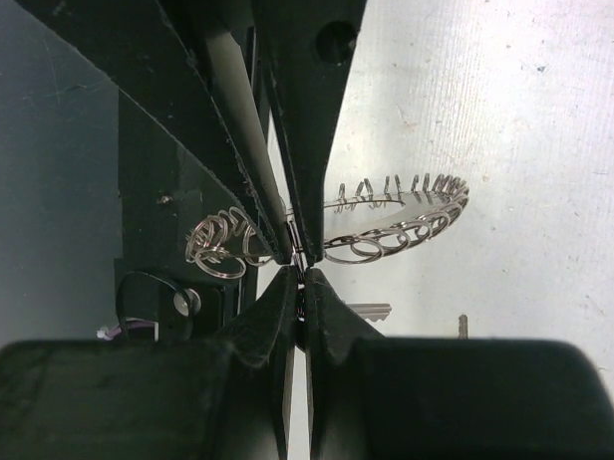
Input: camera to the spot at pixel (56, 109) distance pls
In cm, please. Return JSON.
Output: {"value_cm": 40.8}
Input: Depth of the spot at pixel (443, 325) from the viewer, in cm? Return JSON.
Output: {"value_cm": 35.5}
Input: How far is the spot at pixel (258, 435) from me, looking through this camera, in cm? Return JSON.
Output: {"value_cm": 6.1}
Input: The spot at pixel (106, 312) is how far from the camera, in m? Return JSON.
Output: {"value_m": 0.438}
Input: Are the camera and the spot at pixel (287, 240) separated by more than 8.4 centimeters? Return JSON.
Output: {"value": true}
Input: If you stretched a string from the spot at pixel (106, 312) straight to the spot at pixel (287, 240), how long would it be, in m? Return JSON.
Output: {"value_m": 0.389}
